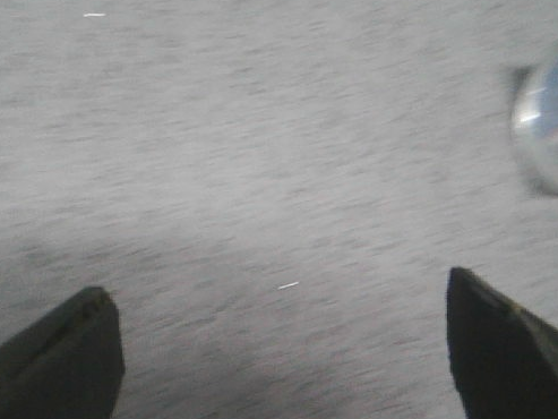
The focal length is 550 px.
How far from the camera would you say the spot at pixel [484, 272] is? 10.0 in.
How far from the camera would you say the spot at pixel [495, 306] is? 3.7 in.
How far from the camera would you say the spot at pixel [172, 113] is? 9.4 in.
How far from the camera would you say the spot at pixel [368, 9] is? 11.5 in.
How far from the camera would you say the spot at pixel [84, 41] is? 9.4 in.
